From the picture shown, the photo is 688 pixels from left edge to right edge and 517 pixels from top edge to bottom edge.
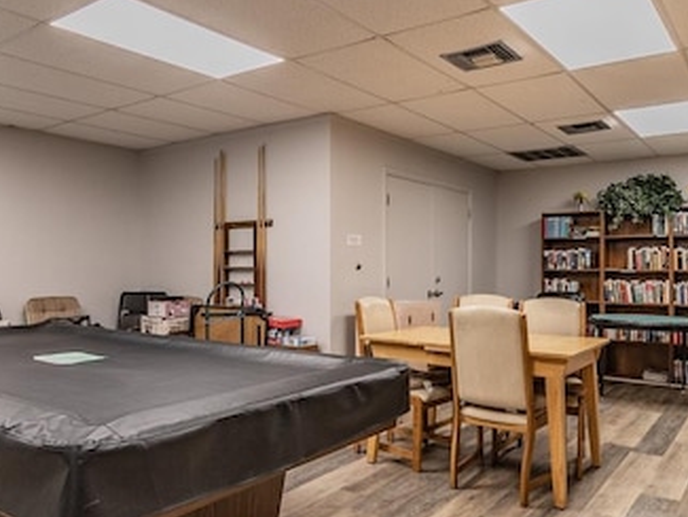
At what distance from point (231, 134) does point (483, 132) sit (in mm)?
2329

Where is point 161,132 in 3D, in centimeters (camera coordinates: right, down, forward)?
(-170, -117, 569)

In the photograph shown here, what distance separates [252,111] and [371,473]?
2904 millimetres

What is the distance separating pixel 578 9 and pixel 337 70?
1450 millimetres

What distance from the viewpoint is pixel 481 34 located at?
3.46m

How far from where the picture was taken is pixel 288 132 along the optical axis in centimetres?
541

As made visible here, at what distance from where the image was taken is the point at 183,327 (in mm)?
5728

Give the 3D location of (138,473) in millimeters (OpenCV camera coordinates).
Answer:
(-454, 472, 1347)

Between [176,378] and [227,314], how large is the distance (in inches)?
115

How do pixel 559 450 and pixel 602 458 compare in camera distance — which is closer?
pixel 559 450

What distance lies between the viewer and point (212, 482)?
153 centimetres

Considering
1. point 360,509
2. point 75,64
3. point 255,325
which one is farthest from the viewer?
point 255,325

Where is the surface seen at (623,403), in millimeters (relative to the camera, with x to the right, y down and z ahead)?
(2472, 1298, 5880)

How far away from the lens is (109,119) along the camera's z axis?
5.16m

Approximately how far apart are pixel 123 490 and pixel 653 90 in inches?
176

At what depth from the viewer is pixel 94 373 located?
2415 millimetres

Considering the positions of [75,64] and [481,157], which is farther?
[481,157]

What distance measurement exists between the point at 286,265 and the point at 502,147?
8.84 ft

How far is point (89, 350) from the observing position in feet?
10.1

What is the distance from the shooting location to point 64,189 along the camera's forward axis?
19.2ft

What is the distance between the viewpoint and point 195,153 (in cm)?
610

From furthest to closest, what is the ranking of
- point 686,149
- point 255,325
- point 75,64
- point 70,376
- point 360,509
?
point 686,149, point 255,325, point 75,64, point 360,509, point 70,376

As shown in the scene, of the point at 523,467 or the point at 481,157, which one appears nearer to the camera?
the point at 523,467
